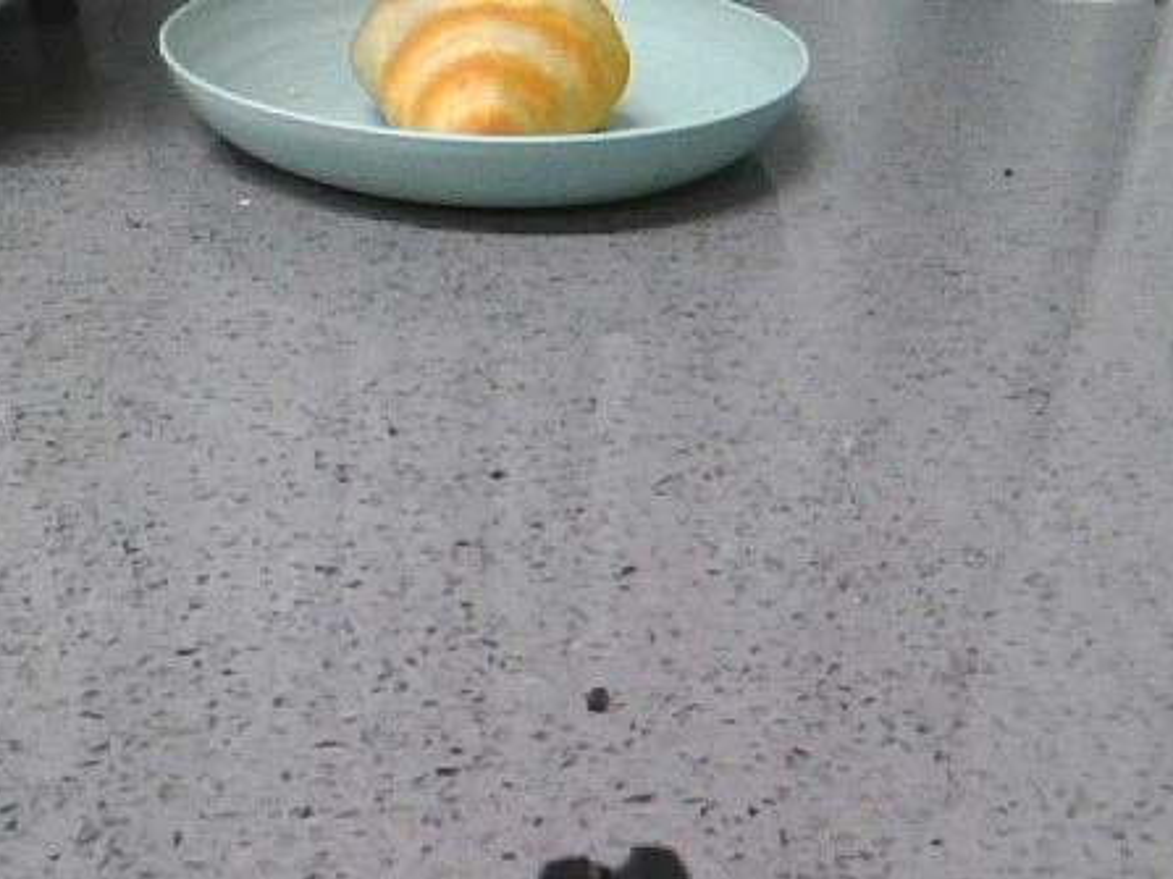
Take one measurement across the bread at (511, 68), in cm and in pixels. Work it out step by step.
Physical size ≈ 8.3 cm
Opposite edges: (355, 68), (628, 68)
Size in the image = 628 − 355 = 273 px
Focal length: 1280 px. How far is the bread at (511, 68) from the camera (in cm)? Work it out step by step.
Depth = focal length × physical size / size in the image = 1280 × 8.3 / 273 = 38.9 cm
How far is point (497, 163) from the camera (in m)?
0.333
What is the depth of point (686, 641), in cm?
21.2
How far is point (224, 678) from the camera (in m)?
0.199
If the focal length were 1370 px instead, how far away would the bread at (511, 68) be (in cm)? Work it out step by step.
Depth = focal length × physical size / size in the image = 1370 × 8.3 / 273 = 41.7 cm
